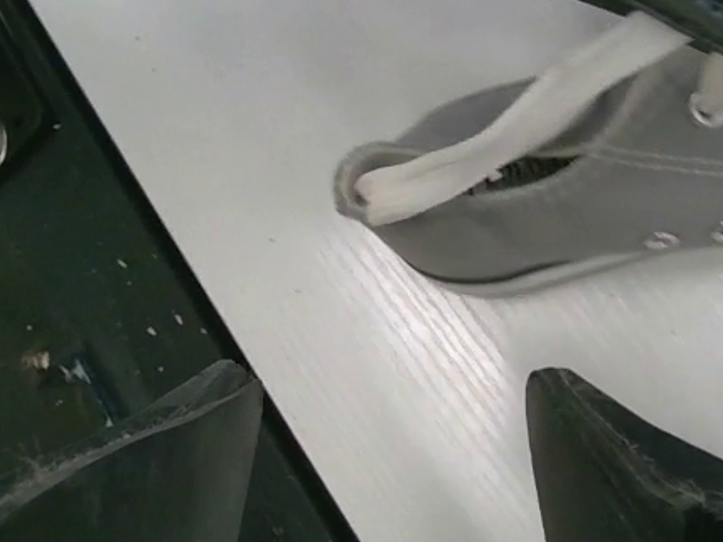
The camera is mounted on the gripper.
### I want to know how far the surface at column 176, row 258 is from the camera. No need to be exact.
32 cm

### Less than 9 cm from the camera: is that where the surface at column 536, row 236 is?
No

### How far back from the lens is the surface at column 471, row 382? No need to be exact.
26 cm

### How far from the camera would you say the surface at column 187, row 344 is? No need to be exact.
31 cm

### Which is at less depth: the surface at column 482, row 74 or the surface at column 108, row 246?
The surface at column 482, row 74

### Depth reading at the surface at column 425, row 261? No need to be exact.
25 cm

